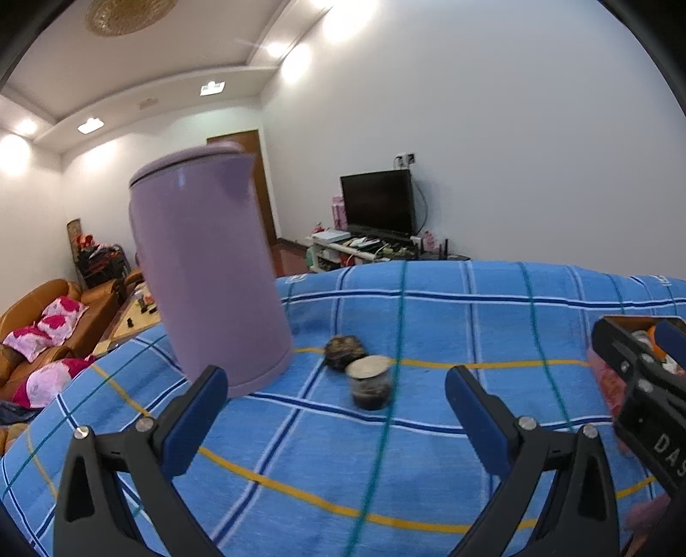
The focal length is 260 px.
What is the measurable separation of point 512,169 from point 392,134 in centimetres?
94.0

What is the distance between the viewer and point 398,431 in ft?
0.571

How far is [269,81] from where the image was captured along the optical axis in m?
2.945

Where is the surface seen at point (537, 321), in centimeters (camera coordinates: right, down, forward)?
(22.5, 3.2, 22.8)

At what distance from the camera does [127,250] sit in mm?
3085

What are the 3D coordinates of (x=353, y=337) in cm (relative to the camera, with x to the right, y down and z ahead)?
(1.8, 4.5, 26.7)

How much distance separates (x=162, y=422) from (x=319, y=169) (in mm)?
2916

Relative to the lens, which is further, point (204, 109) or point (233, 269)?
point (204, 109)

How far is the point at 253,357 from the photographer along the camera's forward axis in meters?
0.236

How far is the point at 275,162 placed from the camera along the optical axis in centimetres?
364.4

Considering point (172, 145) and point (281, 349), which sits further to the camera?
point (172, 145)

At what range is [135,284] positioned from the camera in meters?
2.551

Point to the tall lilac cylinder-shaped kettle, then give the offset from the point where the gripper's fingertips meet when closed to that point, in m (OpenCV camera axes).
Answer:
(206, 274), offset (-0.106, -0.050, 0.066)

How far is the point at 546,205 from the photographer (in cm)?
91.6

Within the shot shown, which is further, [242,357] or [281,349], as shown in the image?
[281,349]

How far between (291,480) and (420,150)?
1.796 metres

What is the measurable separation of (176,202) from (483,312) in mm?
313

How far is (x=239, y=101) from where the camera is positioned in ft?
10.929
